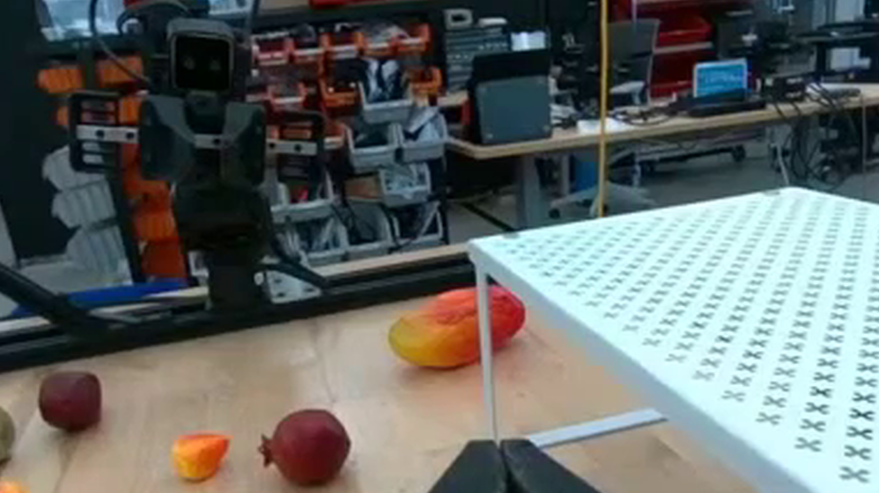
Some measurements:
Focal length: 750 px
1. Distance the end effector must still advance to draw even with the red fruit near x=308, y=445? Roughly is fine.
Roughly 30 cm ahead of the tips.
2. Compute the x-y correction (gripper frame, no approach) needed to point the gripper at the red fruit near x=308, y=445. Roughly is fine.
The gripper should go 8 cm to the left and 16 cm down.
